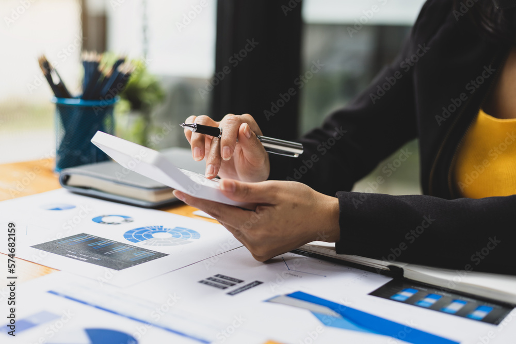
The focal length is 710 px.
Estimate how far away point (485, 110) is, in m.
0.851
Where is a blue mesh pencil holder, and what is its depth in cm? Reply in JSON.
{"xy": [81, 130], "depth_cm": 95.6}
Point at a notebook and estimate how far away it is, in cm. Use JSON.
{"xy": [126, 180], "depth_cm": 83.5}
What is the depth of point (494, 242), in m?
0.648
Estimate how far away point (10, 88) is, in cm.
125.7
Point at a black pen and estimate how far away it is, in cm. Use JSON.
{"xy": [264, 140], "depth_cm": 80.2}
